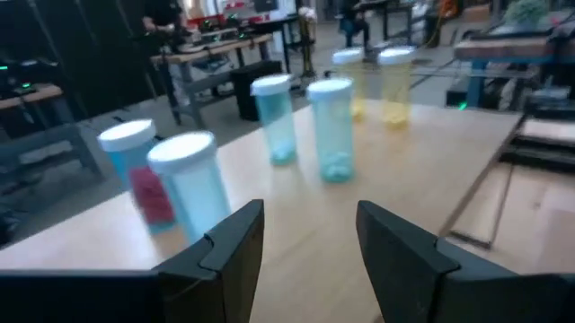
With the camera looking straight north, which compass direction, east or west, leads from the cap near [130, 134] toward the blue bottle near [330, 92]?
[A] east
[B] west
A
To decrease the gap between the blue bottle near [330, 92] and the cap near [130, 134] by moving only the blue bottle near [330, 92], do I sweep it right or left in the image?
[A] right
[B] left
B
